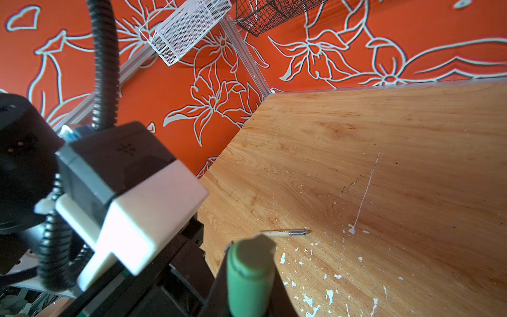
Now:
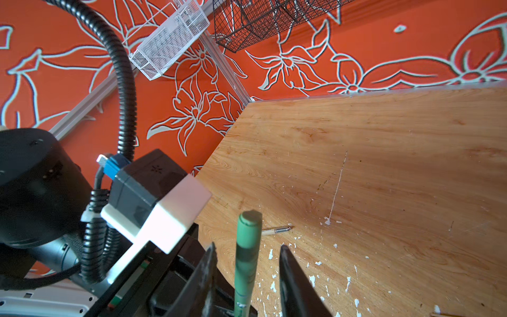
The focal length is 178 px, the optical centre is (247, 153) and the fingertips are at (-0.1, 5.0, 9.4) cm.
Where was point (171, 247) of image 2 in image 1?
[139, 267]
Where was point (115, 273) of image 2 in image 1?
[85, 280]
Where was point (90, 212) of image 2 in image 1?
[51, 201]
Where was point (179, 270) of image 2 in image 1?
[168, 286]
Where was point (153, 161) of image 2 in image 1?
[123, 138]
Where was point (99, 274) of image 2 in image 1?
[65, 280]
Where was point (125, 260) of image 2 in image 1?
[91, 270]
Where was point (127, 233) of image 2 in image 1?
[87, 238]
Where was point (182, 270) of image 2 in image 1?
[171, 285]
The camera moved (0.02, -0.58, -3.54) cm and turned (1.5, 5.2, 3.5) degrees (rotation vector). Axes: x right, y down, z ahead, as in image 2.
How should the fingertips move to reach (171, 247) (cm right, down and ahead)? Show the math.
Same point in image 1: (139, 267)
Lens distortion: small
Corrected for the turn = (139, 267) rotated by (-1.5, -5.2, -3.5) degrees = (121, 288)
Disparity in x = 121 - 171 = -50 px
Pixels from centre = 121 - 247 = -126 px
Depth = (focal length * move right - pixels from centre * move ahead) / disparity = (178 * 0.02 - (-126) * (-3.54)) / (-50) = (3.56 - 446.04) / (-50) = -442.48 / (-50) = 8.8 cm
Right of the camera: about -3.8 cm
Down from the camera: about 4.4 cm
From the fingertips = (right, down, depth) - fingertips = (-3.8, 4.4, 8.8) - (-0.1, 5.0, 9.4) = (-3.7, -0.6, -0.6) cm
Between the fingers? maybe
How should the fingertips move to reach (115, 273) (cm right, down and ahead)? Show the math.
Same point in image 1: (85, 280)
Lens distortion: small
Corrected for the turn = (85, 280) rotated by (-1.5, -5.2, -3.5) degrees = (58, 311)
Disparity in x = 58 - 115 = -57 px
Pixels from centre = 58 - 247 = -189 px
Depth = (focal length * move right - pixels from centre * move ahead) / disparity = (178 * 0.02 - (-189) * (-3.54)) / (-57) = (3.56 - 669.06) / (-57) = -665.5 / (-57) = 11.7 cm
Right of the camera: about -8.7 cm
Down from the camera: about 7.4 cm
From the fingertips = (right, down, depth) - fingertips = (-8.7, 7.4, 11.7) - (-0.1, 5.0, 9.4) = (-8.6, 2.4, 2.3) cm
Between the fingers? no
